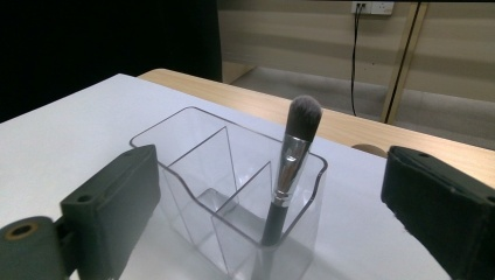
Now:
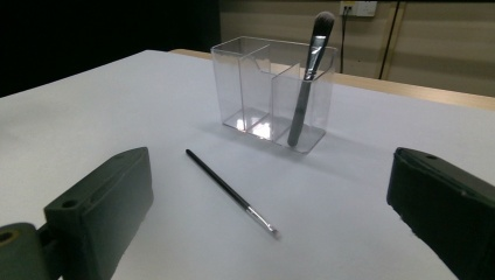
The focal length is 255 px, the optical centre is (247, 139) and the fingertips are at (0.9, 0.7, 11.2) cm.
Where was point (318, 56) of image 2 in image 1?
[294, 172]
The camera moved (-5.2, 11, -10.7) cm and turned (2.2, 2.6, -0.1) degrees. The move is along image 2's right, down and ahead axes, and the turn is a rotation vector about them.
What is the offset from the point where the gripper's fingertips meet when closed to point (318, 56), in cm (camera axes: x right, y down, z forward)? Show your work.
Same point in image 1: (294, 172)
Lens distortion: small
With the camera's turn undone = (294, 172) rotated by (-2.2, -2.6, 0.1) degrees = (282, 182)
Parallax in y = 182 - 56 = 126 px
Pixels from centre = 182 - 139 = 43 px
Depth = (focal length * move down - pixels from centre * move ahead) / parallax = (255 * 11 - 43 * (-10.7)) / 126 = (2805 - (-460.1)) / 126 = 3265.1 / 126 = 25.9 cm
Right of the camera = (x - centre x) * depth / focal length = (318 - 247) * 25.9 / 255 = 7.2 cm
Down from the camera = (y - centre y) * depth / focal length = (56 - 139) * 25.9 / 255 = -8.4 cm
Offset = (right, down, depth) - fingertips = (7.2, -8.4, 25.9) - (0.9, 0.7, 11.2) = (6.3, -9.1, 14.7) cm
Would closing now pinch that exact spot? no
